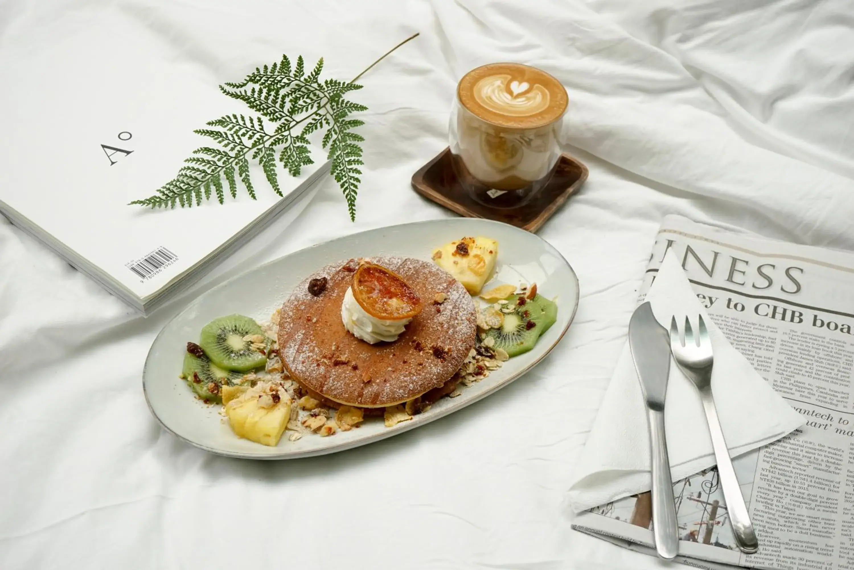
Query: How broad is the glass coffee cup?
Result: The real-world width of the glass coffee cup is close to 0.088 meters.
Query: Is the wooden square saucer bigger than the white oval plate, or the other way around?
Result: In reality, between the wooden square saucer and the white oval plate, the bigger object is the white oval plate.
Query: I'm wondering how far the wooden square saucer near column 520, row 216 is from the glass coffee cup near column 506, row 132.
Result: Measured in 3D, the distance from the glass coffee cup near column 506, row 132 to the wooden square saucer near column 520, row 216 is 0.079 meters.
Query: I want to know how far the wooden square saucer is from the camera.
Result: Along the camera's viewing axis, the wooden square saucer is 0.842 meters out.
